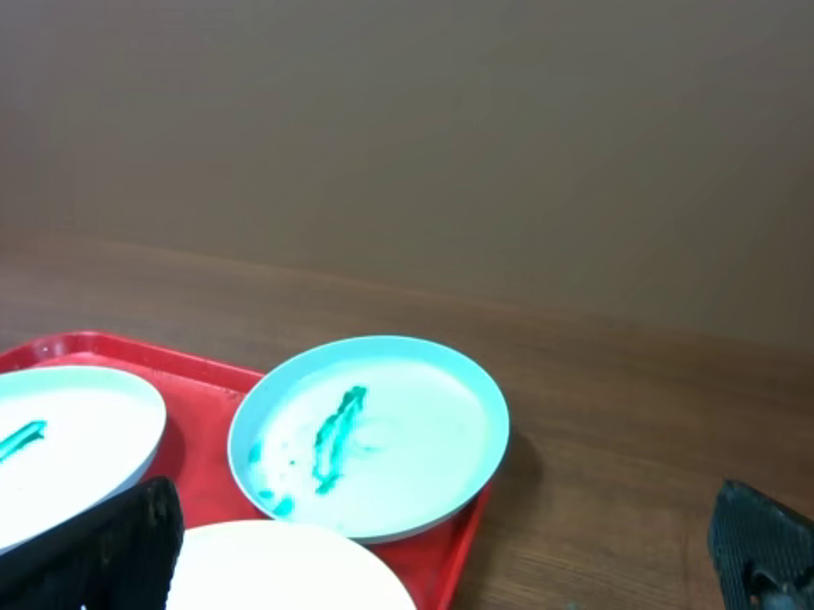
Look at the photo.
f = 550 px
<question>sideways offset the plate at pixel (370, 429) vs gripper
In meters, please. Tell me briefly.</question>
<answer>0.055 m to the left or so.</answer>
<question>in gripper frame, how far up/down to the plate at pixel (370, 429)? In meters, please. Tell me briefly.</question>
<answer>Move the gripper 0.172 m down.</answer>
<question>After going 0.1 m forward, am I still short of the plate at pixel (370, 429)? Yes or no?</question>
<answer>yes</answer>
